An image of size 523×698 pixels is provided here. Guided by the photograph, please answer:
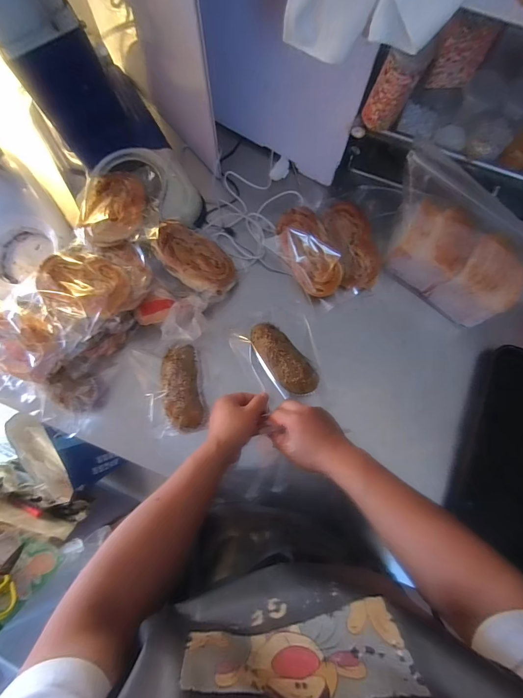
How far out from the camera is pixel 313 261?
64.7 centimetres

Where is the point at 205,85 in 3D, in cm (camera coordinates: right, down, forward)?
(-8.4, -39.9, 53.6)

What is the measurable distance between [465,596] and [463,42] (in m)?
0.66

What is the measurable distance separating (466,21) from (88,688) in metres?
0.77

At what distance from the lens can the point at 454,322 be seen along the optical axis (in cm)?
65.4

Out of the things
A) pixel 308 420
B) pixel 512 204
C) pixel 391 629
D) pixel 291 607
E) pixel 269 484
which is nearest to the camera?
pixel 391 629

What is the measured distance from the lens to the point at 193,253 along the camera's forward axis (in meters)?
0.64

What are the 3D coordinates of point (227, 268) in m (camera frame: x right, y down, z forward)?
(-0.062, -0.147, 0.648)

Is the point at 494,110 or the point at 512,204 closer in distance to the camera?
the point at 494,110

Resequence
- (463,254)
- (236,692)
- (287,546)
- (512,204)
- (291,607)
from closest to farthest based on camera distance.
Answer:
(236,692), (291,607), (287,546), (463,254), (512,204)

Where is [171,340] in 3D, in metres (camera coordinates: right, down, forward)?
(-0.152, -0.015, 0.600)

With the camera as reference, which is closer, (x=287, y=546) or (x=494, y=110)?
(x=287, y=546)

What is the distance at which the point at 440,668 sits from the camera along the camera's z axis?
241 millimetres

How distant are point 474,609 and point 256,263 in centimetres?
58.2

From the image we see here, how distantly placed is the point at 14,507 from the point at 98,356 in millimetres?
593

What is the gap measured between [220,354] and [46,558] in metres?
0.64

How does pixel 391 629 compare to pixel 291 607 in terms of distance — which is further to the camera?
pixel 291 607

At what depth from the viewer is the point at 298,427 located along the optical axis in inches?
19.69

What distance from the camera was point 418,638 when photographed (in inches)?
10.33

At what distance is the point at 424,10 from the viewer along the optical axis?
0.34 metres

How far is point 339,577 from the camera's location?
0.32 m

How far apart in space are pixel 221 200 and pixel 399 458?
1.949 feet

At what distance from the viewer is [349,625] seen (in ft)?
0.93
